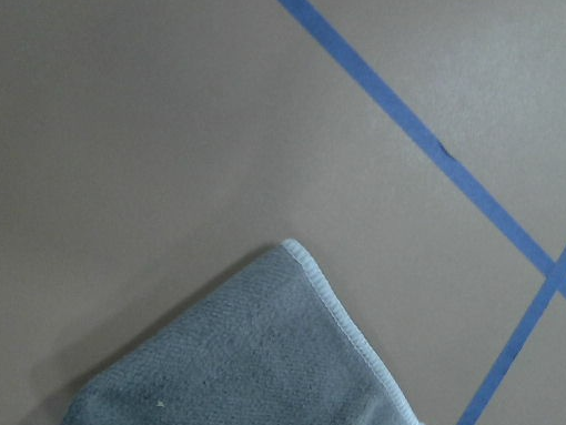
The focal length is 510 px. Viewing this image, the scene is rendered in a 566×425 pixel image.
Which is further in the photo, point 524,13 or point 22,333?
point 524,13

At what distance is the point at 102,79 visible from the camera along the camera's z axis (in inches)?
8.35

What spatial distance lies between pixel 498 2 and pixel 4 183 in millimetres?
253

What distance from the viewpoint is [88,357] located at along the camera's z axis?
0.210 m

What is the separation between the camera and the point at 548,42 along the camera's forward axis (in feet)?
0.931

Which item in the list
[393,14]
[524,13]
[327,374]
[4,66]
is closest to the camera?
[4,66]

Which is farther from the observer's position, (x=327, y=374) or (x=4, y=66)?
(x=327, y=374)

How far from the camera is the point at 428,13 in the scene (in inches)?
10.21

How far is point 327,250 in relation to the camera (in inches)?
9.53

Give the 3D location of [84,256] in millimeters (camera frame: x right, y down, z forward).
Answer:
(-79, 18, 210)

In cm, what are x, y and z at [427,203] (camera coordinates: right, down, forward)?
(7.4, -0.5, 26.0)

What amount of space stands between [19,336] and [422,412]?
0.189 m

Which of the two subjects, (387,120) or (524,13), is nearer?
(387,120)

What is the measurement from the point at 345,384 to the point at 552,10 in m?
0.234

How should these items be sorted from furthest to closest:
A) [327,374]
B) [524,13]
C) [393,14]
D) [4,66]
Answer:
[524,13], [393,14], [327,374], [4,66]

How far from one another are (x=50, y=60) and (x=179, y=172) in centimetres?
6.4

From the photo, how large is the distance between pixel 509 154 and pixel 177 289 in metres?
0.189

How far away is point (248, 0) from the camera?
230mm

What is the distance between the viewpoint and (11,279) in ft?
0.663

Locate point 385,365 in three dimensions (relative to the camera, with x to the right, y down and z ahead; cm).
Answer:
(5.1, 7.6, 25.0)

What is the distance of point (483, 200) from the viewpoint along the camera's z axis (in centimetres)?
27.0

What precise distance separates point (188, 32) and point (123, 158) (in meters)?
0.060

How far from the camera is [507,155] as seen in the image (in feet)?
0.904
